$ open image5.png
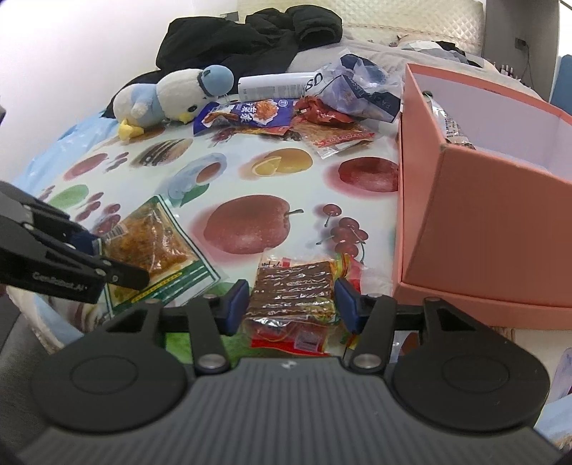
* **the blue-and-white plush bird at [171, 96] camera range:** 424 mm
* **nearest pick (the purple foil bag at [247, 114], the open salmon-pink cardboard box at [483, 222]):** the open salmon-pink cardboard box
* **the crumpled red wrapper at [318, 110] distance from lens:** 403 mm
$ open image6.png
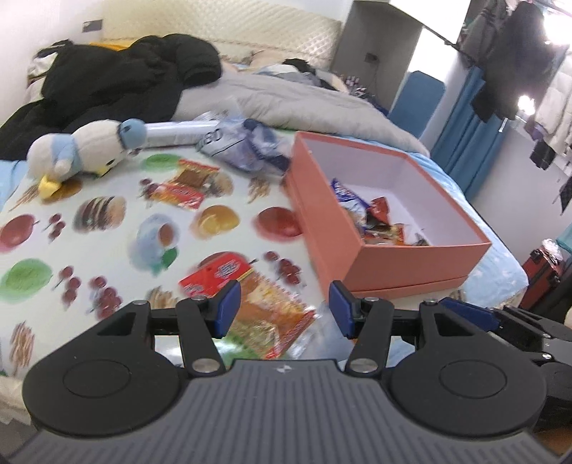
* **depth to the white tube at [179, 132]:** 568 mm
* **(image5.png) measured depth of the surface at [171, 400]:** 41 mm
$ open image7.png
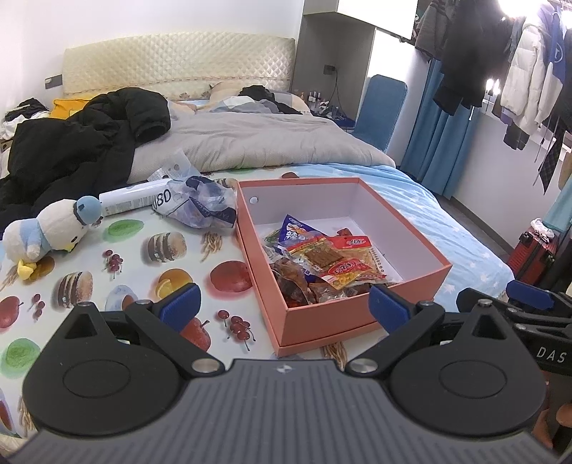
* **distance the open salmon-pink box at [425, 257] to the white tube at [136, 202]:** 657 mm
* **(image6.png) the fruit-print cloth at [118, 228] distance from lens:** 371 mm
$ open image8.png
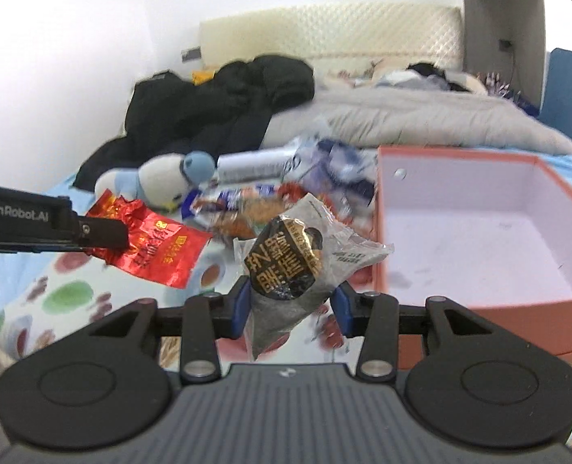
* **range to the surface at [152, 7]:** 1677 mm
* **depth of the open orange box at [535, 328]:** 172 mm
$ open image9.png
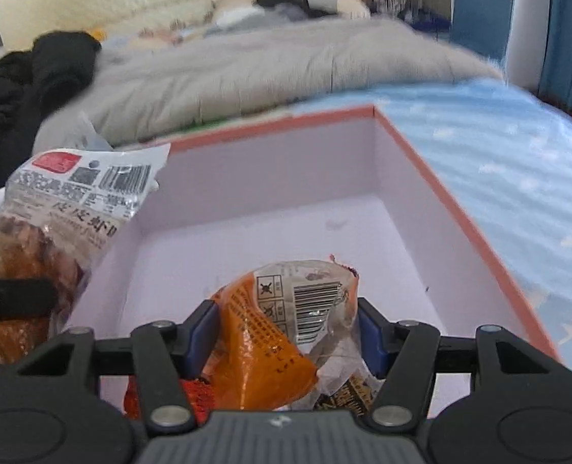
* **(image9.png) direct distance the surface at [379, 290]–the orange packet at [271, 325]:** 237 mm
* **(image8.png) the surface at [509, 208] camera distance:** 439 mm
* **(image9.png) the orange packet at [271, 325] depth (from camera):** 120 mm
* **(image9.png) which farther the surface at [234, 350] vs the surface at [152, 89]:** the surface at [152, 89]
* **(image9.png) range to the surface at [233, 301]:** 126 mm
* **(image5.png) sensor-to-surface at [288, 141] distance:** 377 mm
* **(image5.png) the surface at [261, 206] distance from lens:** 262 mm
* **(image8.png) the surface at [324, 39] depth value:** 1628 mm
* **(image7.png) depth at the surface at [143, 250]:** 502 mm
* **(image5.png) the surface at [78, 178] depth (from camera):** 356 mm
